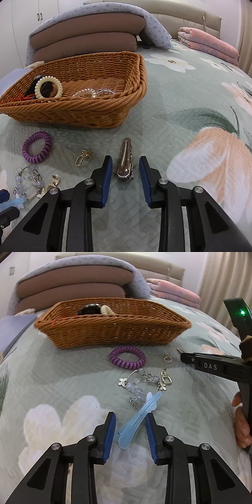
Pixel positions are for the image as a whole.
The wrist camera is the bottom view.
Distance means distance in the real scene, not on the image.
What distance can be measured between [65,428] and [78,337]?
13.5 centimetres

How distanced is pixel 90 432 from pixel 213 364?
0.155m

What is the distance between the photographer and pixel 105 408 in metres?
0.128

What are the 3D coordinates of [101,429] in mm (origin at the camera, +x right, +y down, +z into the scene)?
(-19, 39, 84)

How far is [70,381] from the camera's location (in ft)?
0.480

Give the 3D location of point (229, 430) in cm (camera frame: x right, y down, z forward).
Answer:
(15.1, 7.5, 11.4)

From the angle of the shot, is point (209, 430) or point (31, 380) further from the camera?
point (31, 380)

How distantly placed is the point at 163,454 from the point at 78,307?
0.344 meters

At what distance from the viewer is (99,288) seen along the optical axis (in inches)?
18.44

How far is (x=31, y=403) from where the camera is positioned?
11.5 centimetres

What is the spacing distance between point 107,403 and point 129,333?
0.402 ft

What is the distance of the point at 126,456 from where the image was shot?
9.5 centimetres

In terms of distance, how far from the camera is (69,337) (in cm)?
16.8

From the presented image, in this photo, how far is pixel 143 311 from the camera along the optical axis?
313 mm

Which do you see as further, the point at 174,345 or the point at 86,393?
the point at 174,345

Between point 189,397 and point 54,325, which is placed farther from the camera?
point 189,397

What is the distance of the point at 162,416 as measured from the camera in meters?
0.126
